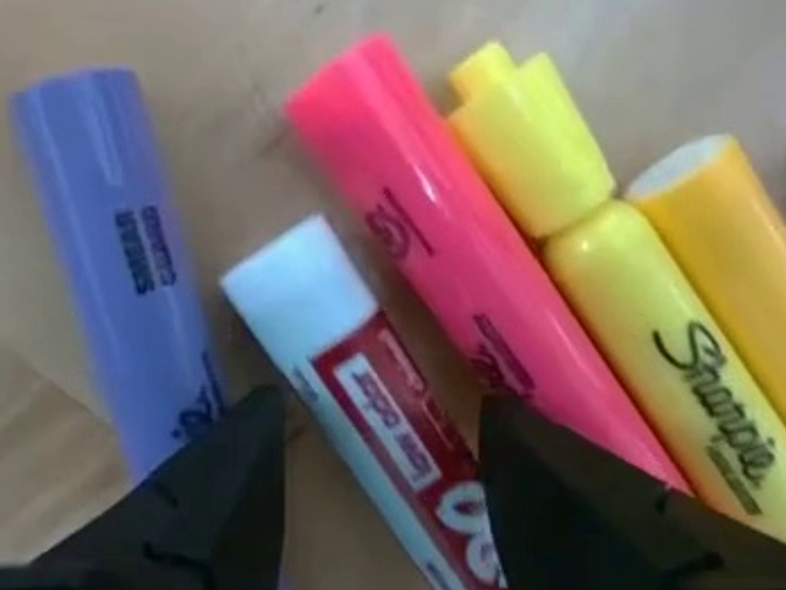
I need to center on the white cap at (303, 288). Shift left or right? left
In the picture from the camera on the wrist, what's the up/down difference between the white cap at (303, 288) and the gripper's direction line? up by 2.1 centimeters
